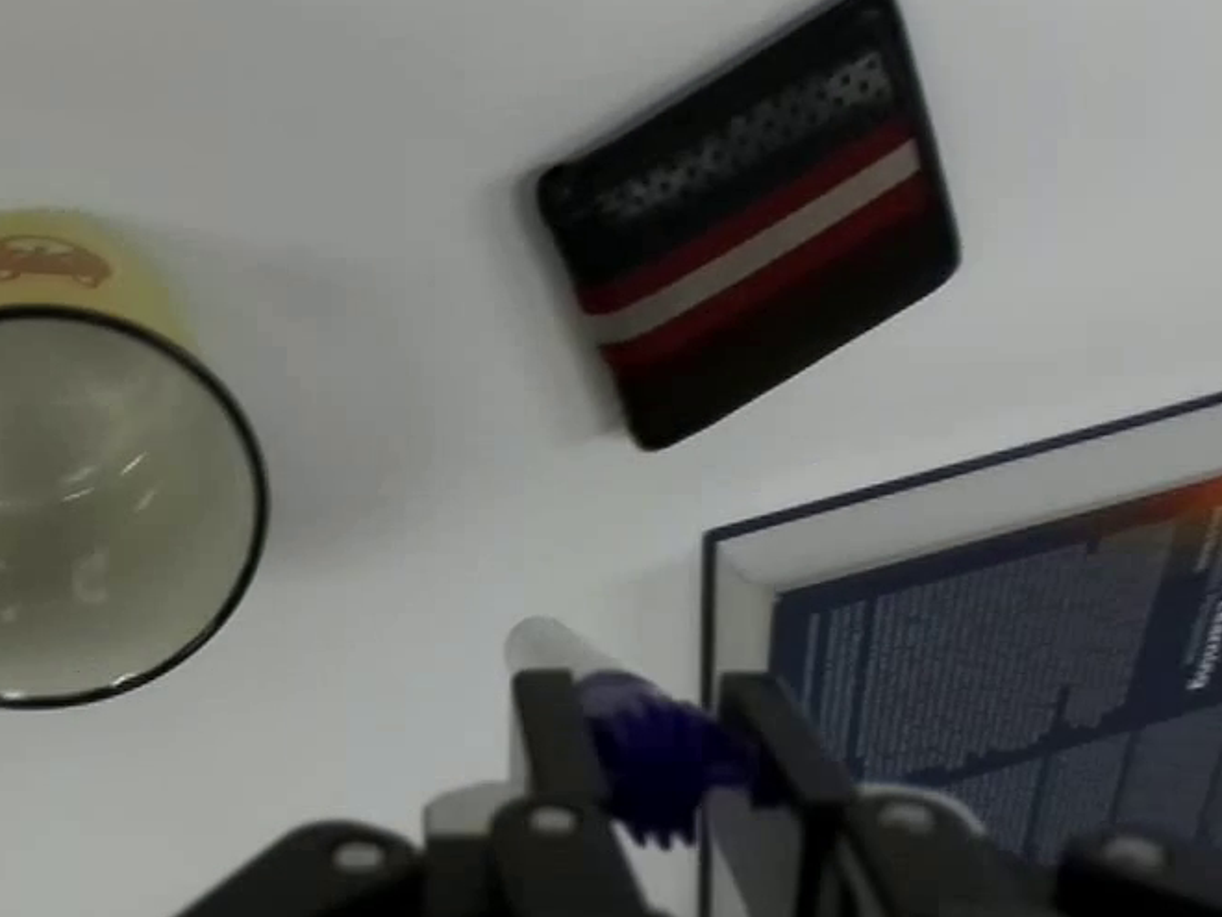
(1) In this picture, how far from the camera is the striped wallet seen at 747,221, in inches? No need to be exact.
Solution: Approx. 14 inches.
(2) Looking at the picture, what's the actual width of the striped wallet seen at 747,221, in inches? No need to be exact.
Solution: Approx. 4 inches.
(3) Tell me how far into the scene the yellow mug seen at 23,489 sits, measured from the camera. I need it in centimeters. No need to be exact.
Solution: Approx. 34 centimeters.
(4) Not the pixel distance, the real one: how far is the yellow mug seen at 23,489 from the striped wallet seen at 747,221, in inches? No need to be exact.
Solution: Approx. 8 inches.
